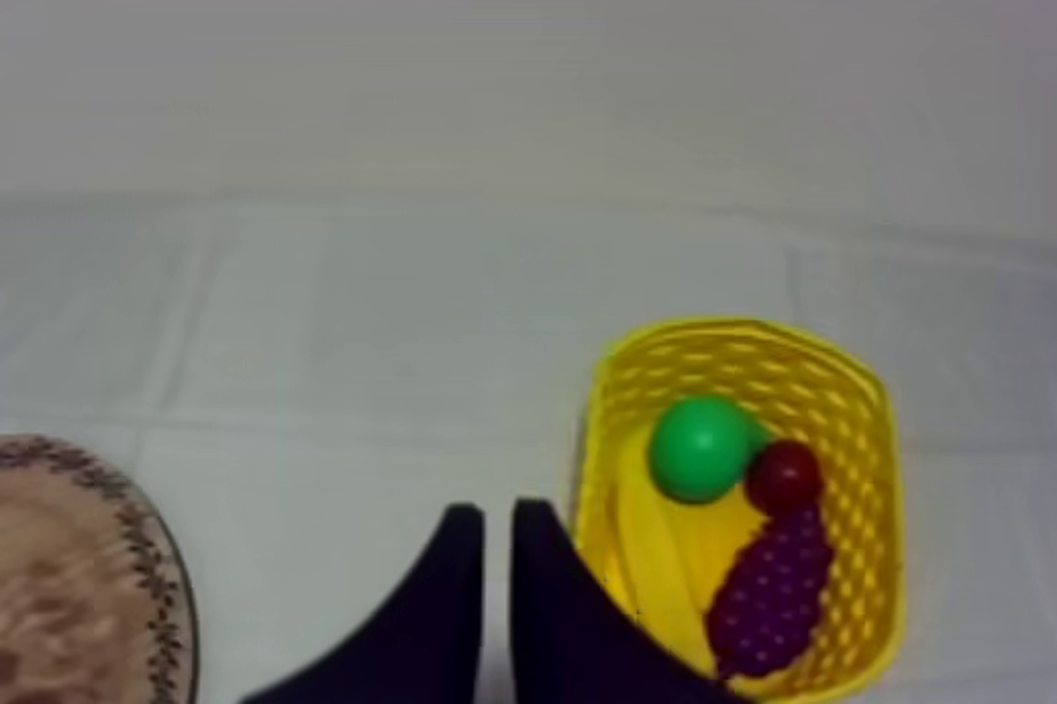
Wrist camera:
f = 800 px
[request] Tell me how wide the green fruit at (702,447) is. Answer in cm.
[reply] Looks like 6.2 cm.
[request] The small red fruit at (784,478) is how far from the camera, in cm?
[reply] Around 45.0 cm.
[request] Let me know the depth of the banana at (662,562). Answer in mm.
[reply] That's 445 mm.
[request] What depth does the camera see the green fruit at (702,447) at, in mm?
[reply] Looks like 446 mm.
